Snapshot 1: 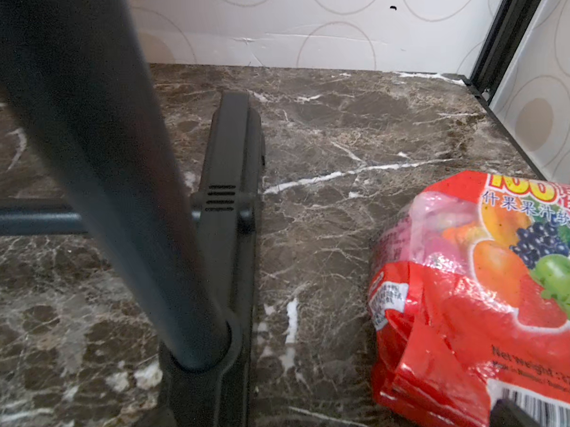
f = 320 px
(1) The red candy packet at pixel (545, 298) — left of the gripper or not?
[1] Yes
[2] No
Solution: [2] No
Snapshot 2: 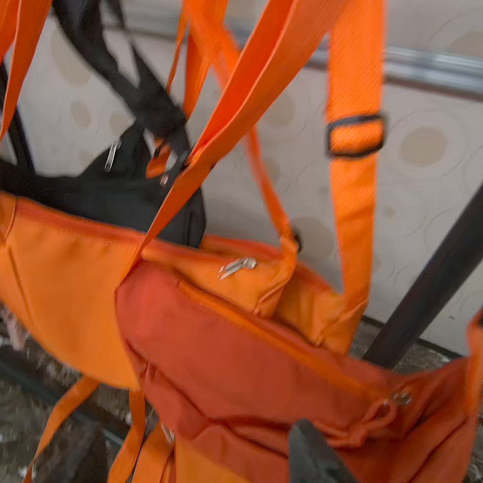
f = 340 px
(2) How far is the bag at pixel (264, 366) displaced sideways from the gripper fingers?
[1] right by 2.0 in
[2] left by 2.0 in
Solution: [1] right by 2.0 in
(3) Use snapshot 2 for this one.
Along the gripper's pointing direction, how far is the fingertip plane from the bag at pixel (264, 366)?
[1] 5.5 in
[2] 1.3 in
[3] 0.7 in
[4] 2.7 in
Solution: [1] 5.5 in
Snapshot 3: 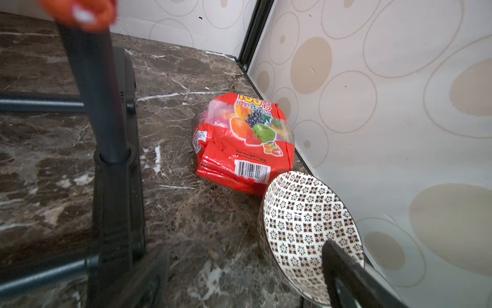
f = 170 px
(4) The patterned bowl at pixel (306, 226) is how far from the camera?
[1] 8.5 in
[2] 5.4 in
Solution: [1] 8.5 in
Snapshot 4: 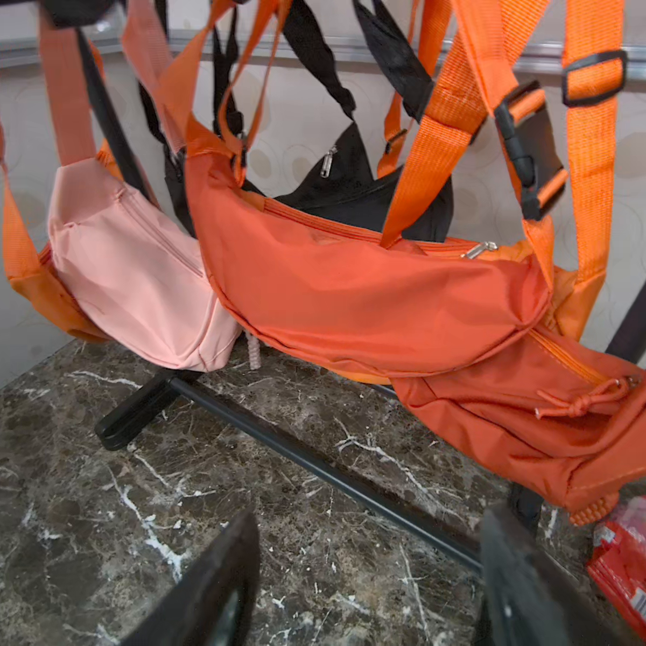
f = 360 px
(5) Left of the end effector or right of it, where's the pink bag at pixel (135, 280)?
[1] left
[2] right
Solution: [1] left
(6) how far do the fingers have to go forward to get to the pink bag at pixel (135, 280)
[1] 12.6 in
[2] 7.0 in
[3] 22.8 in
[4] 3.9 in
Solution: [1] 12.6 in
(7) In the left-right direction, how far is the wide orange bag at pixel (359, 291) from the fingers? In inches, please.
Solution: Left by 0.4 in
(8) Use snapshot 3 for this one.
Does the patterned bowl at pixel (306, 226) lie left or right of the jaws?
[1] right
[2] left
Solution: [1] right
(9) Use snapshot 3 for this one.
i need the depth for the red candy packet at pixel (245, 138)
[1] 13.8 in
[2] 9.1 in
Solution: [2] 9.1 in
